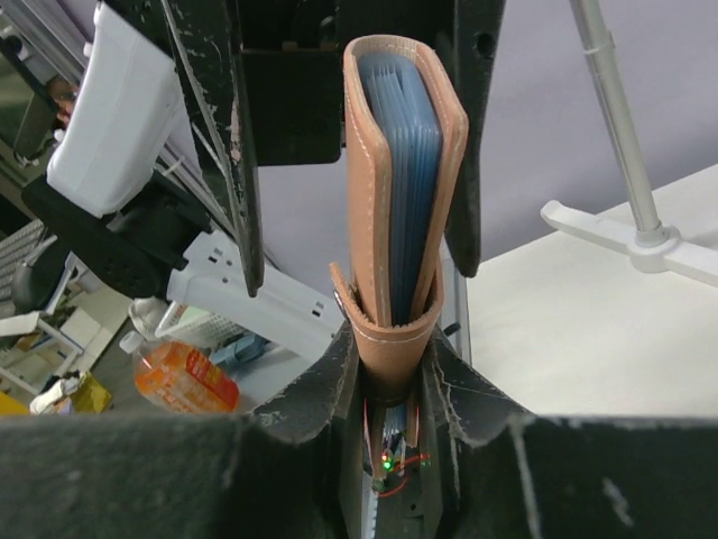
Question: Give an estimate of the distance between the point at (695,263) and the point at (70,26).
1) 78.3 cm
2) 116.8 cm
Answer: 1)

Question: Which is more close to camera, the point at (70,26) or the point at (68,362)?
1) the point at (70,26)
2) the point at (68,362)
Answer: 1)

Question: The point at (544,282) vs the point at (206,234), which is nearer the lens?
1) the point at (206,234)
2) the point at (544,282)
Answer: 1)

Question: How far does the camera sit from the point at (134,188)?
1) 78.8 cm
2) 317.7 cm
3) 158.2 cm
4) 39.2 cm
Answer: 4)

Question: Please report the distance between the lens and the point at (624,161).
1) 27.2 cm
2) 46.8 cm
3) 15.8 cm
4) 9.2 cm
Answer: 2)

